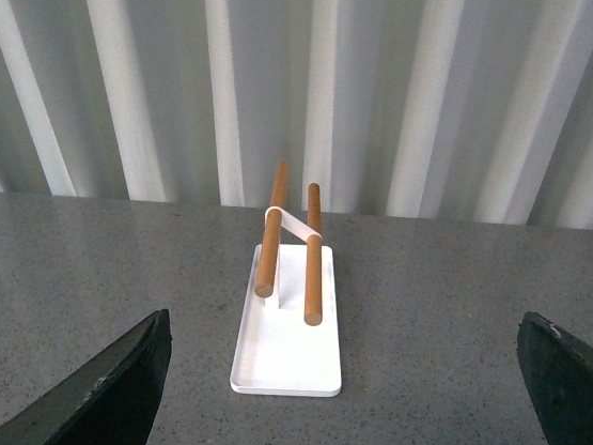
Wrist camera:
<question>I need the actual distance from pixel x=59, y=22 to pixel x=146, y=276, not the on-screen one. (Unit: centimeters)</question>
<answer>39.0 centimeters.</answer>
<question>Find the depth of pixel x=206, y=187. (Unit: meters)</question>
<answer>0.756 meters.</answer>
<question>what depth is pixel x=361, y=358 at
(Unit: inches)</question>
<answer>17.4 inches.</answer>
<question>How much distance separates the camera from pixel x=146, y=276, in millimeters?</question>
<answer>553 millimeters.</answer>
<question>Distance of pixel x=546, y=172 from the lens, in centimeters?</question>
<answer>69.5 centimeters.</answer>
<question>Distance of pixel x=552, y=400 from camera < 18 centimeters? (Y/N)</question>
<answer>Y.</answer>
